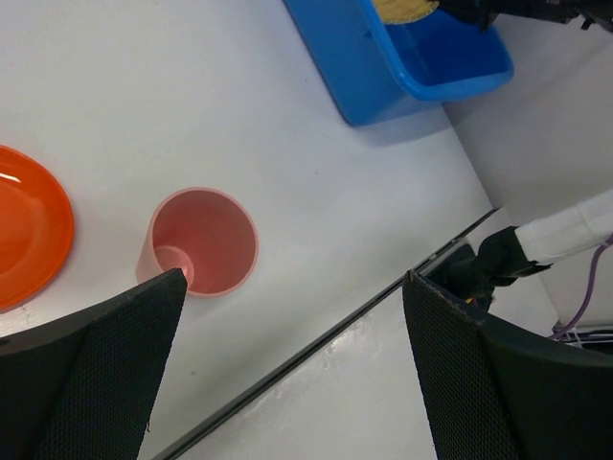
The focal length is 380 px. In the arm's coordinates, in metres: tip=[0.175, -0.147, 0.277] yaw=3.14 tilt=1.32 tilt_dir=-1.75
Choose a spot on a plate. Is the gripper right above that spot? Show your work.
Plate: pixel (36, 222)
Going straight down, the gripper lands at: (146, 337)
Error right in the image ≈ -0.109 m
Error up in the image ≈ 0.092 m
Image right, in the arm's axes = (cos(yaw), sin(yaw)) = (cos(3.14), sin(3.14)) = (-1.000, 0.002)
Image up, in the arm's axes = (-sin(yaw), cos(yaw)) = (-0.002, -1.000)
Move = error right × image right + error up × image up = -0.109 × (-1.000, 0.002) + 0.092 × (-0.002, -1.000) = (0.109, -0.092) m
New position = tip + move = (0.175, -0.147) + (0.109, -0.092) = (0.284, -0.239) m
Length of the move = √(0.109² + (-0.092)²) = 0.143 m
Lined up (within 0.02 m)? 0.143 ≥ 0.02, so no
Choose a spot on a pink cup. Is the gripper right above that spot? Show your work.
Pink cup: pixel (201, 234)
Going straight down, the gripper lands at: (146, 337)
Error right in the image ≈ 0.024 m
Error up in the image ≈ 0.093 m
Image right, in the arm's axes = (cos(yaw), sin(yaw)) = (cos(3.14), sin(3.14)) = (-1.000, 0.002)
Image up, in the arm's axes = (-sin(yaw), cos(yaw)) = (-0.002, -1.000)
Move = error right × image right + error up × image up = 0.024 × (-1.000, 0.002) + 0.093 × (-0.002, -1.000) = (-0.024, -0.093) m
New position = tip + move = (0.175, -0.147) + (-0.024, -0.093) = (0.151, -0.240) m
Length of the move = √((-0.024)² + (-0.093)²) = 0.096 m
Lined up (within 0.02 m)? 0.096 ≥ 0.02, so no
